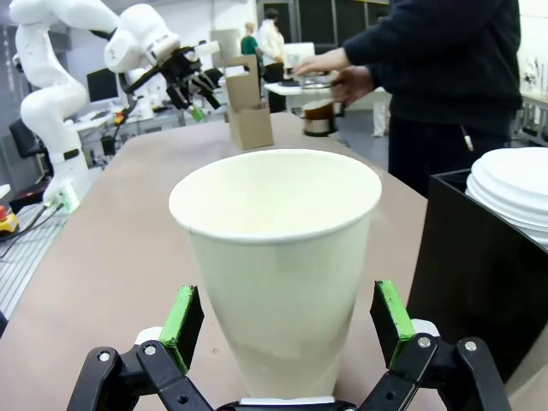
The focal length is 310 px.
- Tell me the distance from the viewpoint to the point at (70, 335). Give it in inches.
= 10.0
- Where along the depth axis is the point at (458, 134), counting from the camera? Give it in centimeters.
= 47.8
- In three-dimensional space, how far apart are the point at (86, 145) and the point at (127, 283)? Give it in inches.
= 95.8
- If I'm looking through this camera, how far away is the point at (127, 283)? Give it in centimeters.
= 32.7
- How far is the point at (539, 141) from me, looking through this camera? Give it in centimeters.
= 347.6
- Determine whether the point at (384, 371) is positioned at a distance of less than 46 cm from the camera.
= yep
